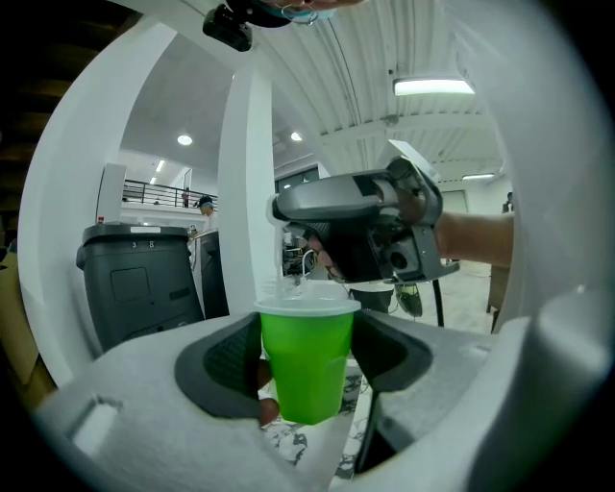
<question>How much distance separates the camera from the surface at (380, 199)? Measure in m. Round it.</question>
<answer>0.1 m</answer>
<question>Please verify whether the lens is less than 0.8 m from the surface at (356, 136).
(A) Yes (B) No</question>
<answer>(B) No</answer>
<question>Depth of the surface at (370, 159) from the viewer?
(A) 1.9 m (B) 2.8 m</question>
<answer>(B) 2.8 m</answer>
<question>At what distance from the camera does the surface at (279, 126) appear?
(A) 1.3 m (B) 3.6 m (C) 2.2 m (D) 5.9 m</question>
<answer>(B) 3.6 m</answer>
